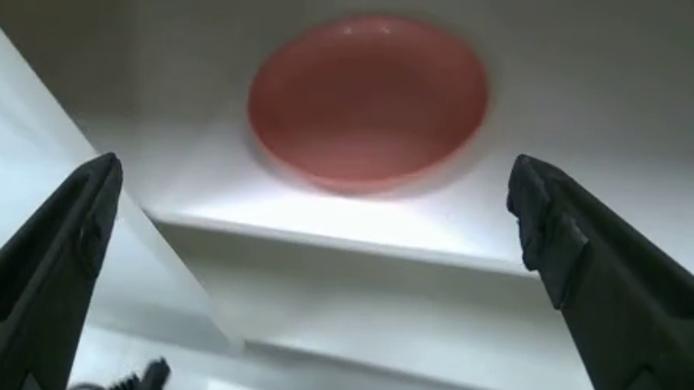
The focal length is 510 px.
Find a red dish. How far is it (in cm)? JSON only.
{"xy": [367, 103], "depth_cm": 35.4}
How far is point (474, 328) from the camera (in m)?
0.535
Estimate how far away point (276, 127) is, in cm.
35.8
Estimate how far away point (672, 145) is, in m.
0.306
